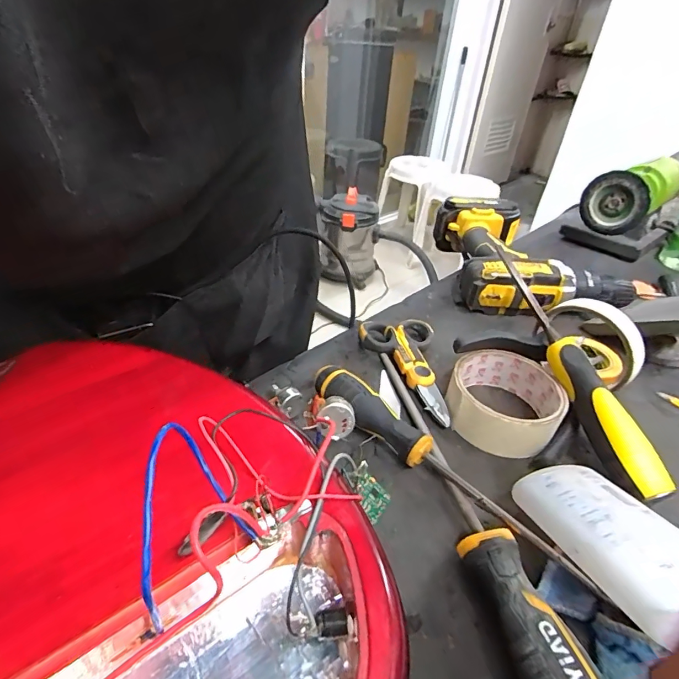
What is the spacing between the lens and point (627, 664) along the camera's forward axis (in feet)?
0.67

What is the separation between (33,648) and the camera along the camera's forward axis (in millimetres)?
162

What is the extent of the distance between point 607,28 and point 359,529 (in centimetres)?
269.9

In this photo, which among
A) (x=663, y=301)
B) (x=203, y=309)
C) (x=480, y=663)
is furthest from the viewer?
(x=663, y=301)

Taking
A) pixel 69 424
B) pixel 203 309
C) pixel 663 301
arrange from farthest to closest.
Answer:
pixel 663 301 > pixel 203 309 > pixel 69 424

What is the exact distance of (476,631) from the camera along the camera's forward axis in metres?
0.22

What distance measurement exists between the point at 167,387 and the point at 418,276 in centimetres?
200.6

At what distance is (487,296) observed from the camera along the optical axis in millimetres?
465

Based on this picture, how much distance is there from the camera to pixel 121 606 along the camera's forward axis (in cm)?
17.3

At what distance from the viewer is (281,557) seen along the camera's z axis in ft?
0.74

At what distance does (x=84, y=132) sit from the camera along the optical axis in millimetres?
152

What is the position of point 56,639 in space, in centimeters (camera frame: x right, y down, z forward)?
(-11.0, 11.6, 16.4)

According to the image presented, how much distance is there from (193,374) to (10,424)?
0.335ft

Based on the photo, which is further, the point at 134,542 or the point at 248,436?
the point at 248,436

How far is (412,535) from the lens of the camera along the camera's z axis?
26.9 centimetres

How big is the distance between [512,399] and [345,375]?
0.16 m

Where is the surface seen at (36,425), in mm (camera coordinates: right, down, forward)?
(-174, 49, 242)

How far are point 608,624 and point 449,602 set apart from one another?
0.08m

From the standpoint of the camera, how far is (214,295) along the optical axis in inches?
14.80

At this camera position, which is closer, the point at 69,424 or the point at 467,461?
the point at 69,424

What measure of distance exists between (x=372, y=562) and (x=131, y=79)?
219 millimetres

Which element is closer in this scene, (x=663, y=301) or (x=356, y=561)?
(x=356, y=561)

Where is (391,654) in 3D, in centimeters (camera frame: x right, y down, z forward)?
(2.0, 12.4, 16.7)
